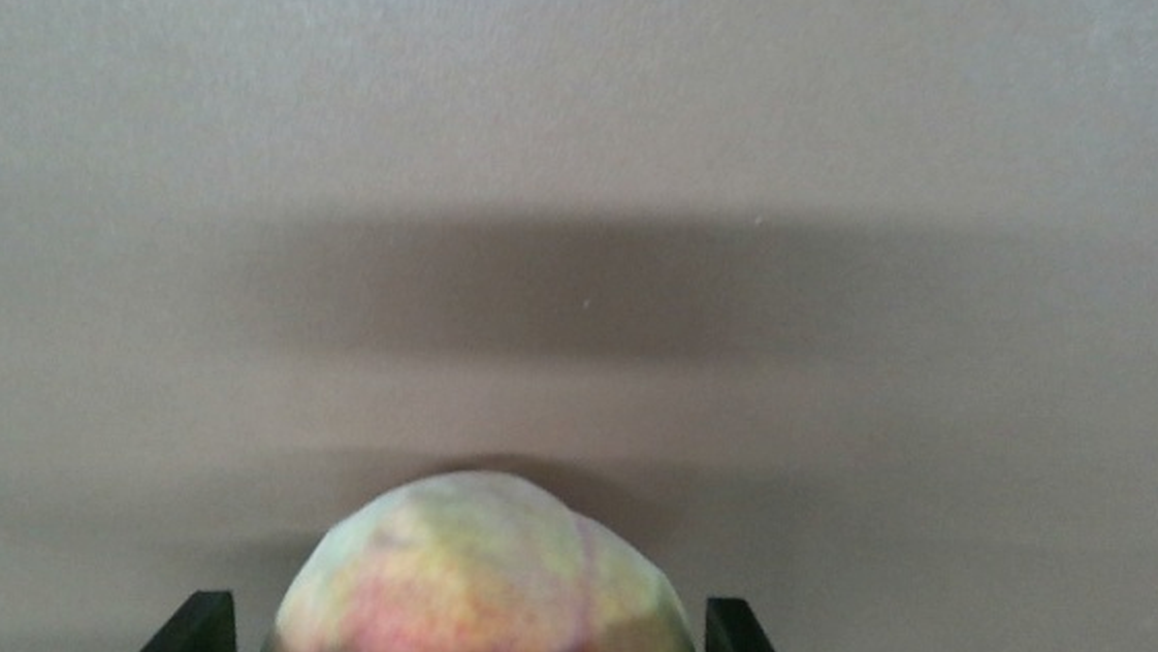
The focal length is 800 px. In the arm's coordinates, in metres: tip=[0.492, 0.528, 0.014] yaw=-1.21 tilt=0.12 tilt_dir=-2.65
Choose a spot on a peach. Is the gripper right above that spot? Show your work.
Peach: pixel (467, 605)
Where the gripper would land: (476, 615)
Offset right in the image ≈ 0.000 m
Offset up in the image ≈ 0.026 m
Image right, in the arm's axes = (cos(yaw), sin(yaw)) = (cos(-1.21), sin(-1.21)) = (0.353, -0.936)
Image up, in the arm's axes = (-sin(yaw), cos(yaw)) = (0.936, 0.353)
Move = offset right · image right + offset up · image up = 0.000 · (0.353, -0.936) + 0.026 · (0.936, 0.353) = (0.024, 0.009) m
New position = tip + move = (0.492, 0.528) + (0.024, 0.009) = (0.516, 0.537) m
Length of the move = √(0.024² + 0.009²) = 0.026 m
Lined up (within 0.02 m)? 0.026 ≥ 0.02, so no
